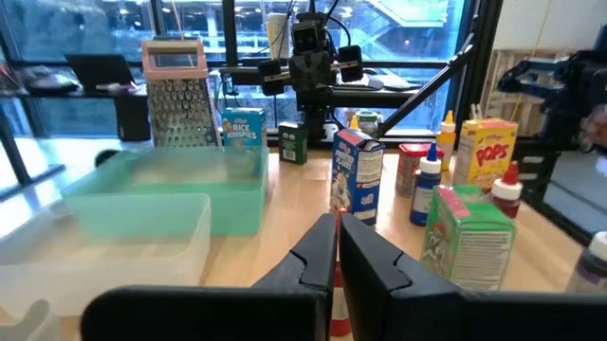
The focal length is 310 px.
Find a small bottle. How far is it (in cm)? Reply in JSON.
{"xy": [429, 171], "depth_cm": 40.9}
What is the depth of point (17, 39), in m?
3.295
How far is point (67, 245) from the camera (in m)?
0.364
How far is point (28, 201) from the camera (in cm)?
222.0
